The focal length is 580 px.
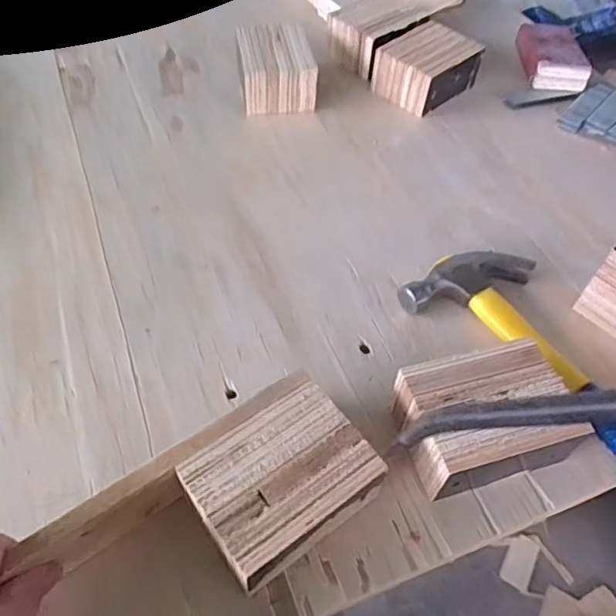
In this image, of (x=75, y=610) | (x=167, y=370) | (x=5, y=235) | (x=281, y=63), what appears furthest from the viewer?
(x=281, y=63)

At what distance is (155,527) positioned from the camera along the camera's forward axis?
0.421 metres

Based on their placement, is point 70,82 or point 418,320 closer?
point 418,320

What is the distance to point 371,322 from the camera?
1.824ft

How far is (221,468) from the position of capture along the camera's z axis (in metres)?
0.395

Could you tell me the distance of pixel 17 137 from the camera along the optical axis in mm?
716

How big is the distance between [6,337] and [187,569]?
27.6 centimetres

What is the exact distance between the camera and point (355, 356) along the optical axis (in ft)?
1.748

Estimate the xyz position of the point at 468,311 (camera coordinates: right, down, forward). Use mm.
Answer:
(156, 3, 557)

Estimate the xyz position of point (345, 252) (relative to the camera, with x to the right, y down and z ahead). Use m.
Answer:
(0.040, -0.059, 0.611)

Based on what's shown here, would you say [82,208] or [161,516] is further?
[82,208]

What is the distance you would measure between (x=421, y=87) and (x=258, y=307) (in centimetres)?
38.3

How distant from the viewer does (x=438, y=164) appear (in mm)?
717

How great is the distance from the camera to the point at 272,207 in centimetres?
65.0

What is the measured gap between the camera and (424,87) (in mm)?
732

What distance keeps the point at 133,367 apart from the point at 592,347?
431mm

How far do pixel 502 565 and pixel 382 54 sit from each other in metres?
0.883

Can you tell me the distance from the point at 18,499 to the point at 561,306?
51.7 cm

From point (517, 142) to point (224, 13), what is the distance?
514 millimetres

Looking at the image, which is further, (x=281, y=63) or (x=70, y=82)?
(x=70, y=82)

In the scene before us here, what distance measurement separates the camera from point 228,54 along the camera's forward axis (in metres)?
0.844

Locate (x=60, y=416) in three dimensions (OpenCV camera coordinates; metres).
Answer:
(-0.208, 0.091, 0.485)

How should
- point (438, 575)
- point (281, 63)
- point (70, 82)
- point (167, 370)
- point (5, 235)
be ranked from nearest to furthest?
point (167, 370) → point (5, 235) → point (281, 63) → point (70, 82) → point (438, 575)
